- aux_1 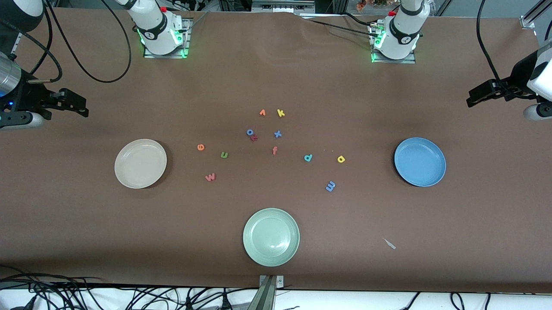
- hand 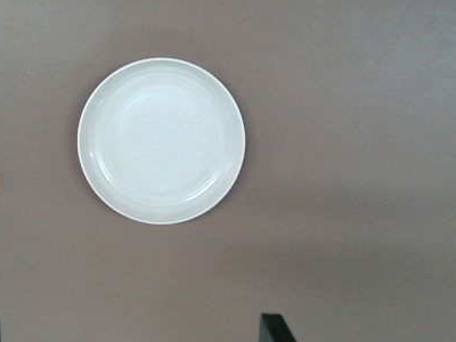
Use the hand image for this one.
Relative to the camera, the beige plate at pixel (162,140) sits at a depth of 21.3 inches.
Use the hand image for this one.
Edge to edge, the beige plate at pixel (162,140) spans 7.9 inches.
